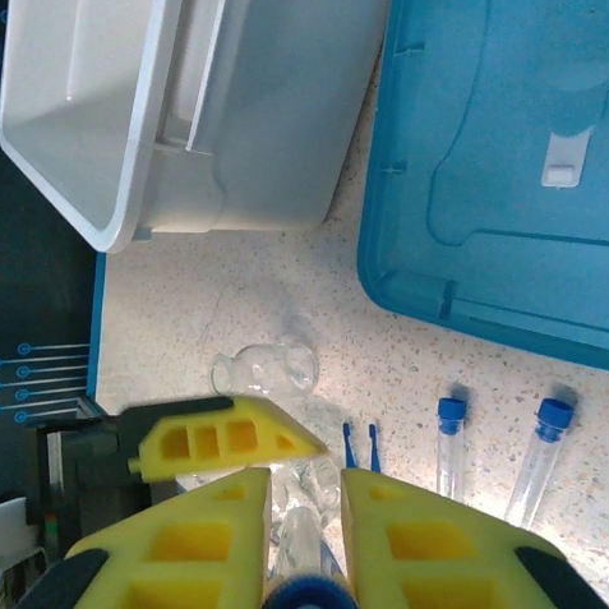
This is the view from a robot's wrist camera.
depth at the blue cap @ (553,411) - 0.253 m
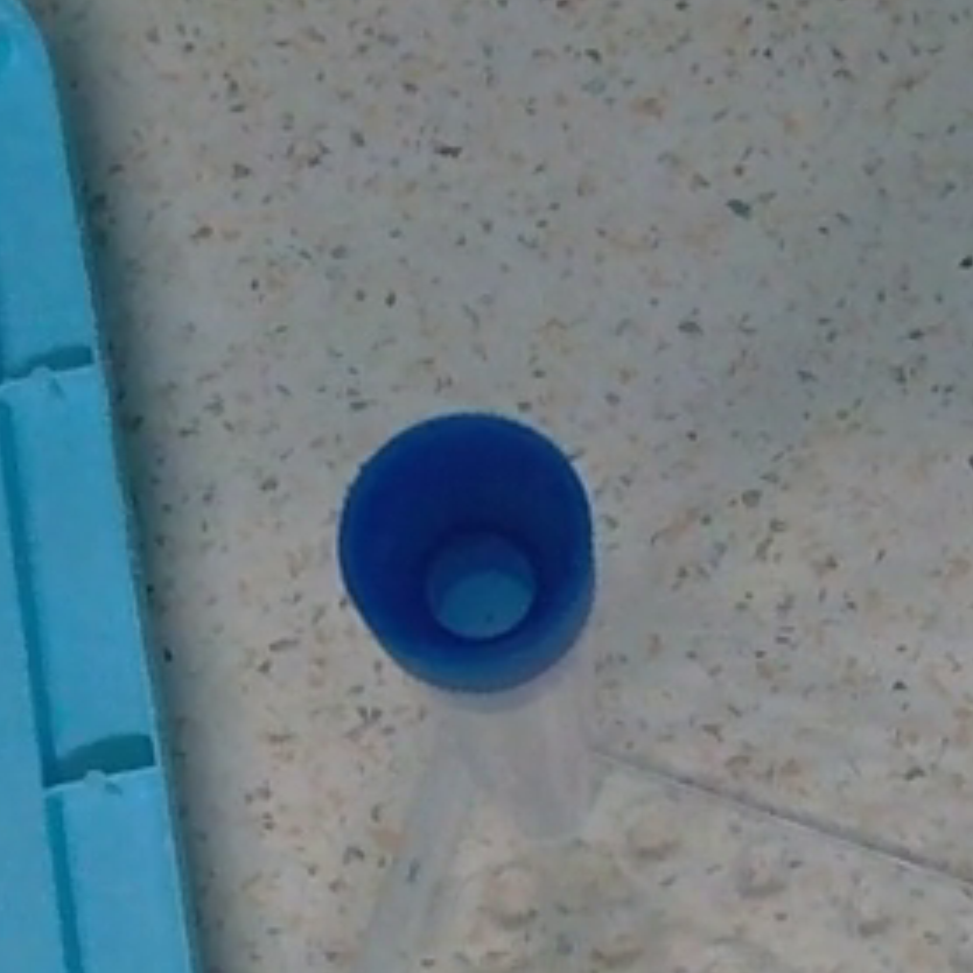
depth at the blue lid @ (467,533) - 0.085 m
